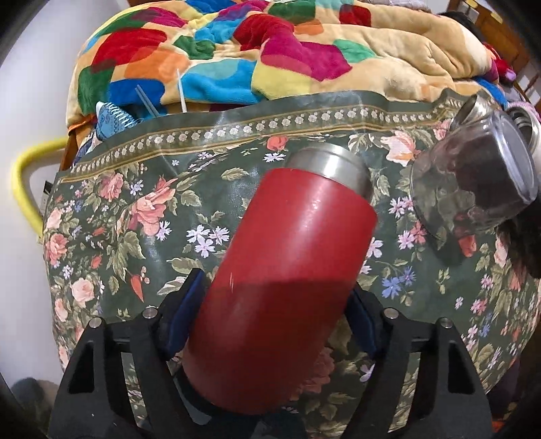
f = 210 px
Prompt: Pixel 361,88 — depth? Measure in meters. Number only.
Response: 0.238

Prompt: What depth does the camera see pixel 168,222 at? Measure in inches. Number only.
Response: 5.4

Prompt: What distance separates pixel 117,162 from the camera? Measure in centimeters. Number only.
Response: 26.0

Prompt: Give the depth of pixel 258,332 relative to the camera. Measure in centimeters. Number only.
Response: 6.9

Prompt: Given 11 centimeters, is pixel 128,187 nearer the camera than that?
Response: no

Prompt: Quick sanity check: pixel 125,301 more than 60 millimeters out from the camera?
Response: yes

